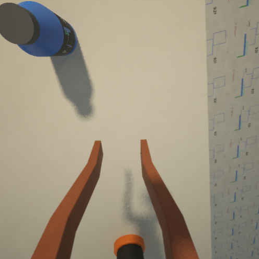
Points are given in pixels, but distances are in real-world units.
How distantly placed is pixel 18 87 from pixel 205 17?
0.329 meters

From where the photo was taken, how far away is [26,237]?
0.436 metres

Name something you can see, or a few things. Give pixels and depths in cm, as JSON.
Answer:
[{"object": "bottle", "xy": [35, 29], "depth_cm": 14.0}]

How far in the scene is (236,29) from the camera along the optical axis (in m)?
1.076

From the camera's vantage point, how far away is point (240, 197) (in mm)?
1775

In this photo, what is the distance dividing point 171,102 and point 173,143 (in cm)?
9.3

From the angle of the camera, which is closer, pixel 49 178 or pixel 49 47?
pixel 49 47

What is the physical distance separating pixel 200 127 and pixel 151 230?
328mm

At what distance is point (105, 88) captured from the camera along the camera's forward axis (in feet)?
0.966

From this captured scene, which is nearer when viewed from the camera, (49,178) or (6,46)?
(6,46)

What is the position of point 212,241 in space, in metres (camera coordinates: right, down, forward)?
(1.024, 1.393, 2.069)

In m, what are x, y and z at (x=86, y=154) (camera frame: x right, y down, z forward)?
(-0.091, 0.053, 0.348)

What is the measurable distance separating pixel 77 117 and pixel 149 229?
1.243ft

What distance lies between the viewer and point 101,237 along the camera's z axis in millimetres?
466

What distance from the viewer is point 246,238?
2112mm

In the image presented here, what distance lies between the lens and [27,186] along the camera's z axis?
36.8 cm

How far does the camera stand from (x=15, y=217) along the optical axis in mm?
403
